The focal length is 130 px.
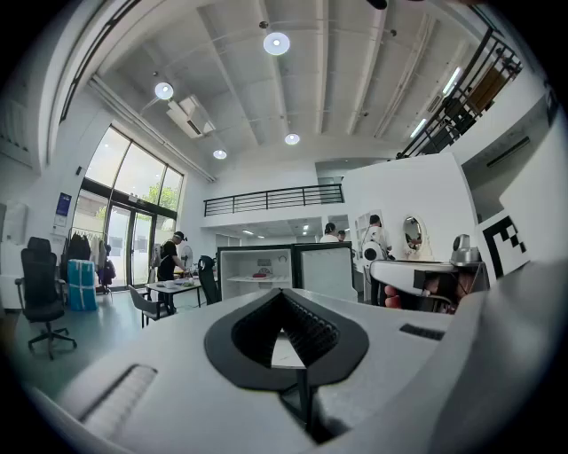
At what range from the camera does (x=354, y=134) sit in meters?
4.803

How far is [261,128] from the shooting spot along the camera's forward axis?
4409 mm

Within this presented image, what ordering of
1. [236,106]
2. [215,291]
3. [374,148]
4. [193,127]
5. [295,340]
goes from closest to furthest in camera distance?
[295,340] < [215,291] < [193,127] < [236,106] < [374,148]

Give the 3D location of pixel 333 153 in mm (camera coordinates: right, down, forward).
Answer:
(2056, -2929, 4956)

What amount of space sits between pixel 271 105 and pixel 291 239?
5.309m

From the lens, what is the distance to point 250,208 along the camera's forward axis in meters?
5.231

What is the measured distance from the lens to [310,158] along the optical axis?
5.150 m

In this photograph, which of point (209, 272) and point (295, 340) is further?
point (209, 272)

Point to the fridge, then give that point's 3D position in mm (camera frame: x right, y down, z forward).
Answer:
(265, 271), at (-110, 296, 809)

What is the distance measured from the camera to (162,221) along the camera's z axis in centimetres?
359.1

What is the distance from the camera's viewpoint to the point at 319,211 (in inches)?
191.43

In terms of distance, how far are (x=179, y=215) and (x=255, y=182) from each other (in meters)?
3.177

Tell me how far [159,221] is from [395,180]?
6.459 metres

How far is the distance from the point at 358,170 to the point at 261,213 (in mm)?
3674

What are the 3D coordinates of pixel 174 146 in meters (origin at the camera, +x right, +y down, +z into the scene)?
(-3.494, -2.510, 3.225)

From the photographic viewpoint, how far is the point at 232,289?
722mm

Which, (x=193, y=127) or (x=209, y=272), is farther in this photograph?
(x=193, y=127)

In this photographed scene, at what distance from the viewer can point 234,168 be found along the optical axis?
5570 mm
